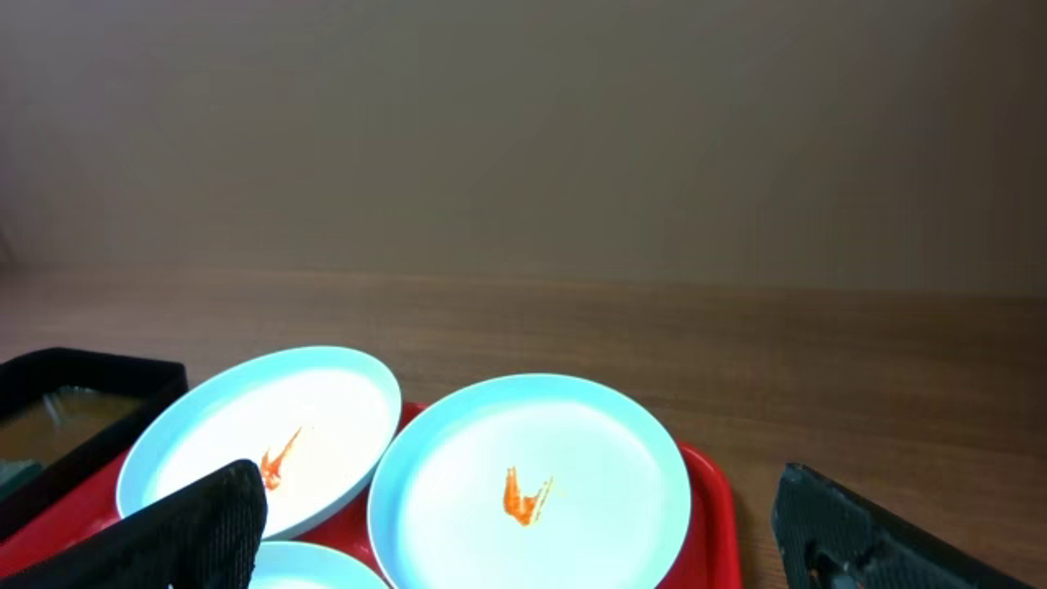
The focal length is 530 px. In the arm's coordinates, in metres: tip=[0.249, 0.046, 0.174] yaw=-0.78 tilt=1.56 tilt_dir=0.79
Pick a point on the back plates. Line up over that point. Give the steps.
Back plates: at (270, 429)
Going straight down, the gripper lands: below the picture
Gap right in the picture ~ -0.194 m
Gap up in the picture ~ 0.239 m
Picture right, in the arm's axes = (cos(yaw), sin(yaw)) = (cos(-0.78), sin(-0.78)) = (0.711, -0.703)
Picture up, in the arm's axes = (-sin(yaw), cos(yaw)) = (0.703, 0.711)
Move = gap right * picture right + gap up * picture up = -0.194 * (0.711, -0.703) + 0.239 * (0.703, 0.711) = (0.030, 0.306) m
New position = tip + move = (0.249, 0.046) + (0.030, 0.306) = (0.279, 0.352) m
Distance to move = sqrt(0.030**2 + 0.306**2) = 0.307 m
Lined up already (within 0.02 m)? 0.307 >= 0.02, so no
